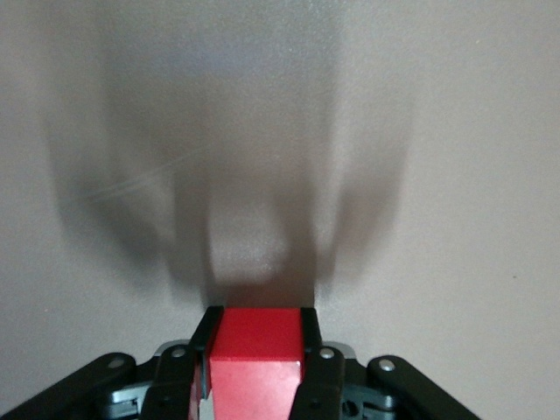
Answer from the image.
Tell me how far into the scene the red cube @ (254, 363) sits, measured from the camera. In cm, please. roughly 11.8 cm
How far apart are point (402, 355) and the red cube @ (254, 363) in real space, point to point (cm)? roughly 9.7 cm
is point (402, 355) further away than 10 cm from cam yes
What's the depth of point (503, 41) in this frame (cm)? roughly 12.6 cm
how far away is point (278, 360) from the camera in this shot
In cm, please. roughly 11.8 cm
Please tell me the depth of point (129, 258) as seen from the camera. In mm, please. roughly 153 mm
